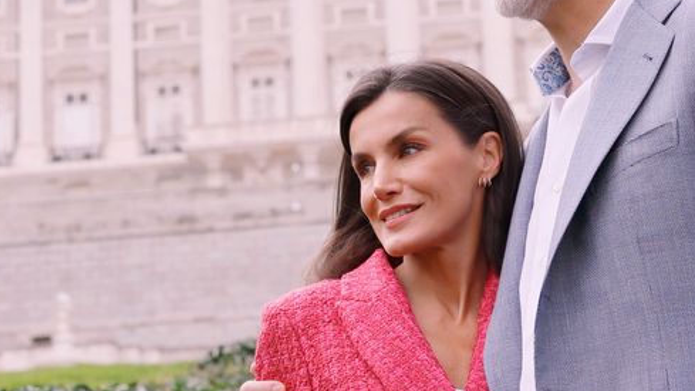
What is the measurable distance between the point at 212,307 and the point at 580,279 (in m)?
29.6

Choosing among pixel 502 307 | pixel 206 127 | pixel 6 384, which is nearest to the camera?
pixel 502 307

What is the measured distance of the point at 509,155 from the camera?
2859 millimetres

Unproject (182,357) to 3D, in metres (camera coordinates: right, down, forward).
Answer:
(-2.65, 2.61, 28.23)

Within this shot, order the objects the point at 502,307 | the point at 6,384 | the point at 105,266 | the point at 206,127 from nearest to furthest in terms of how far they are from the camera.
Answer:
the point at 502,307 < the point at 6,384 < the point at 105,266 < the point at 206,127

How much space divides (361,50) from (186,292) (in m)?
23.5

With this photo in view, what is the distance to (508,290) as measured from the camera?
253cm

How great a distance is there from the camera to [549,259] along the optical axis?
7.82 feet

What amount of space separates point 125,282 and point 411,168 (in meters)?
30.6

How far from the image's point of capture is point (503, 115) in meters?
2.87

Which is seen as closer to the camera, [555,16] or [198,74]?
[555,16]

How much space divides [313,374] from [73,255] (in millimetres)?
31664

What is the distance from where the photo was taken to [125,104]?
181ft

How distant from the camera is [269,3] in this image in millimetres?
55103

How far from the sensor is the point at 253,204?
36.8 meters

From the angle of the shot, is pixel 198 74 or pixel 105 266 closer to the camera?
pixel 105 266

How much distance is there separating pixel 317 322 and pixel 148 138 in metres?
52.7

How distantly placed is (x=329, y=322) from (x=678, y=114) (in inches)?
25.0

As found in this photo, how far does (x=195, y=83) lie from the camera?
55359 millimetres

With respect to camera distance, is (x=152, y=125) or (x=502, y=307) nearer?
(x=502, y=307)

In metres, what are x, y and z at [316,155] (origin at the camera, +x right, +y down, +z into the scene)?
(-0.90, -1.14, 50.58)

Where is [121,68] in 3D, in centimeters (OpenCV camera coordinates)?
(-714, -399, 5551)

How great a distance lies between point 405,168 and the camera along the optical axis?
2755 millimetres
